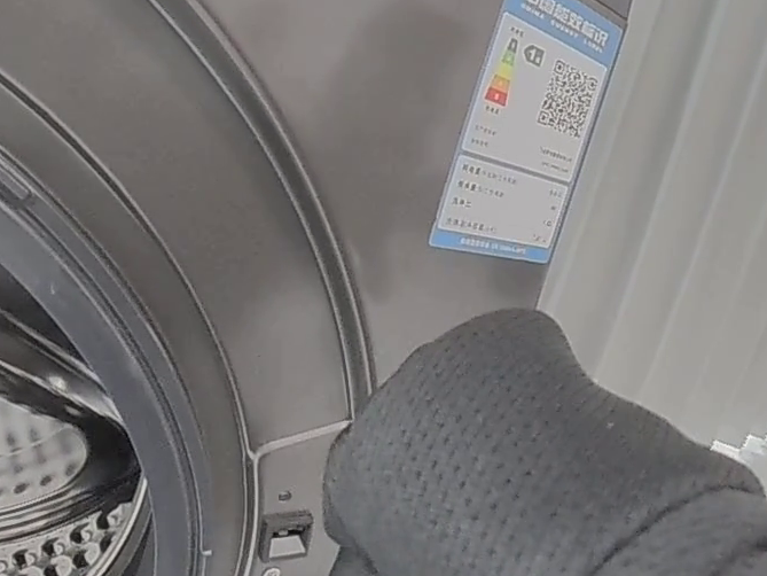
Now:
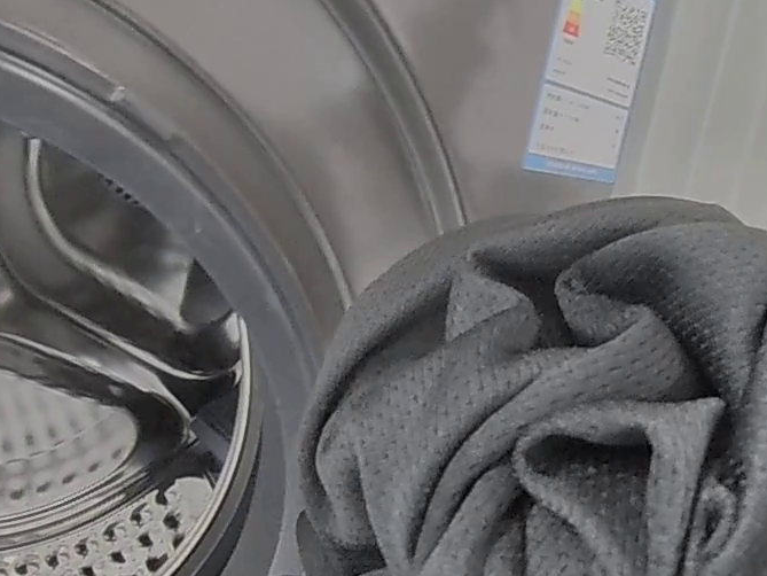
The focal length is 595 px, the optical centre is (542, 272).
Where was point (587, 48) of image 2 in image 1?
[516, 117]
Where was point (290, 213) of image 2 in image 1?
[159, 279]
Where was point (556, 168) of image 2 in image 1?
[472, 245]
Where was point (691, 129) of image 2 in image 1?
[703, 193]
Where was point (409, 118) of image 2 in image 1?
[292, 187]
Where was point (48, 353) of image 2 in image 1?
[3, 367]
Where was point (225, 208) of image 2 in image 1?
[84, 269]
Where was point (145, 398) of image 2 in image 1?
[99, 421]
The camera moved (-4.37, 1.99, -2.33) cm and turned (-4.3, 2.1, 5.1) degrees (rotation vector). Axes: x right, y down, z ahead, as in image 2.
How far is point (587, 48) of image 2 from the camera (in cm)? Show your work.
In image 1: (516, 117)
Lens distortion: too large to triangulate
Depth: about 24.4 cm
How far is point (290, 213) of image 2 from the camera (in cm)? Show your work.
In image 1: (159, 279)
Lens distortion: too large to triangulate
Depth: about 18.7 cm
